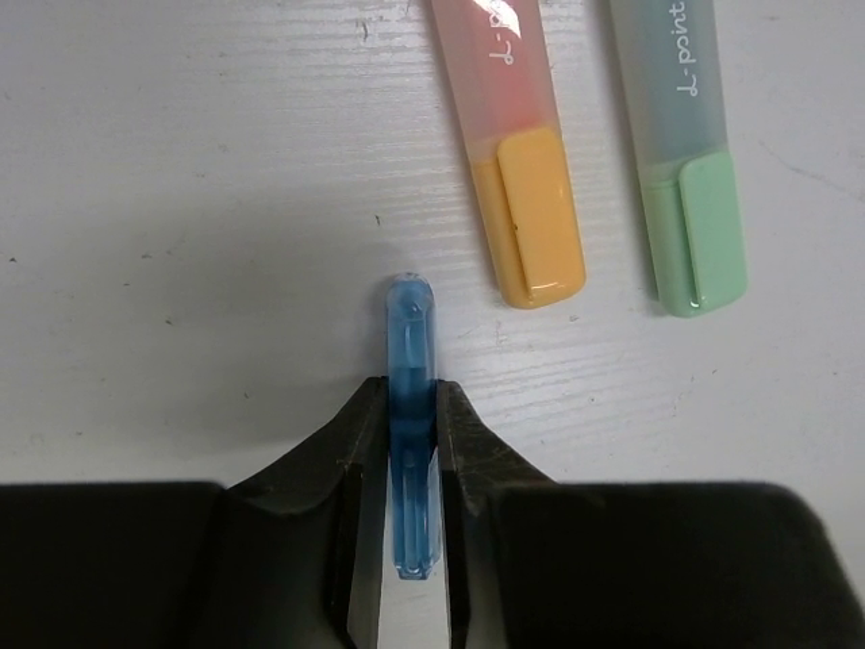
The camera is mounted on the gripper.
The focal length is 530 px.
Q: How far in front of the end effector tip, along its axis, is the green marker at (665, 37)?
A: approximately 47 millimetres
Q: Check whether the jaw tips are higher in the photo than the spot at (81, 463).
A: yes
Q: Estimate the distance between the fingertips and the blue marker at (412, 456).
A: approximately 20 millimetres
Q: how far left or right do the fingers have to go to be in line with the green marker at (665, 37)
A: right 59 millimetres
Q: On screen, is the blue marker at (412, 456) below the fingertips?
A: yes
